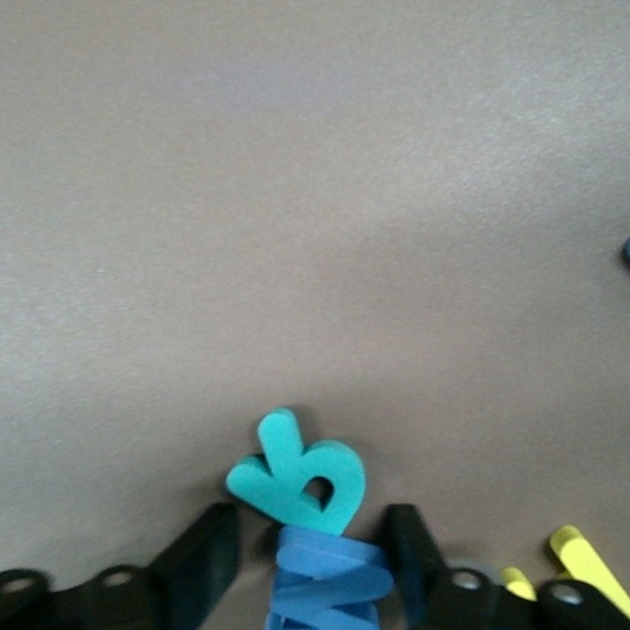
How far is the blue letter near column 326, row 602 from me, looking through this camera, in cm? Number only. 14.1
Length of the straight line joining the blue letter near column 326, row 602 and the teal letter near column 300, row 477, in cm? Number only. 3.4
Width of the teal letter near column 300, row 477 please. Use cm. Number only. 2.9
Work out how far the teal letter near column 300, row 477 is from the camera's viewpoint. Use cm. Number only. 14.1
